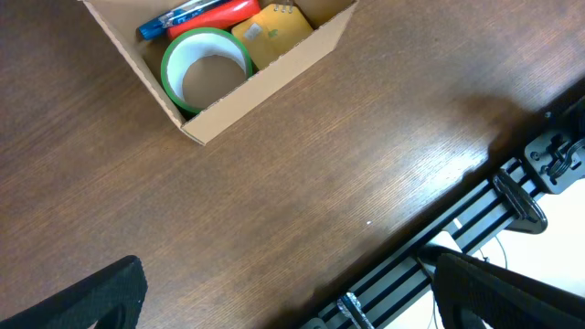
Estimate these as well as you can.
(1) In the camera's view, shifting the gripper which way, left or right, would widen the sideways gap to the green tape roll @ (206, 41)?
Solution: Right
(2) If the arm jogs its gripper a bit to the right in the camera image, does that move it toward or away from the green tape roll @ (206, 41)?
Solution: Away from
